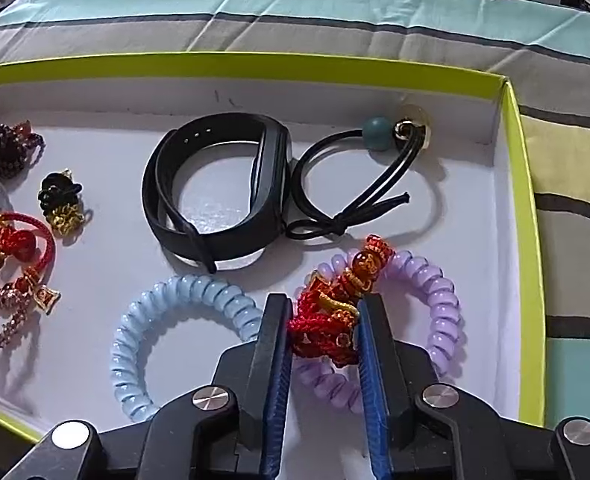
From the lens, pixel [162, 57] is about 183 mm away.
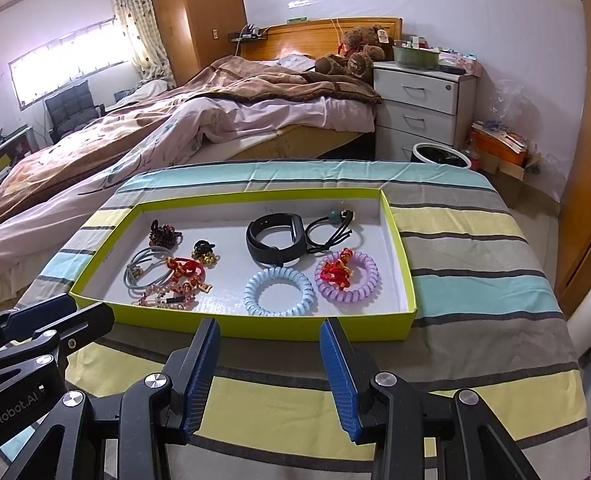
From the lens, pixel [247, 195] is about 296 mm away.
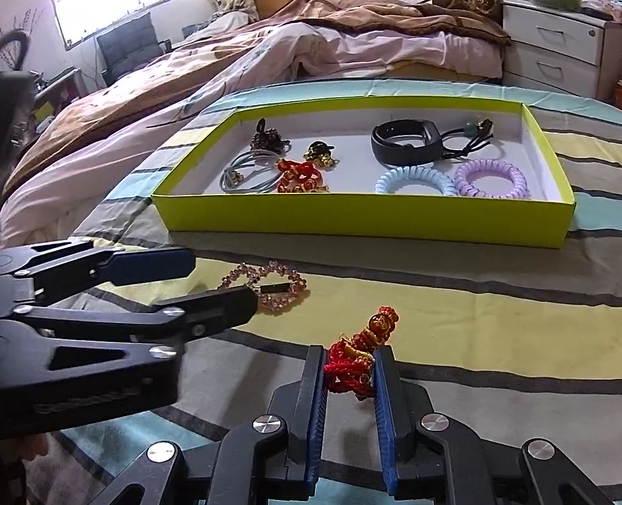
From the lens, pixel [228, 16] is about 2227 mm away.
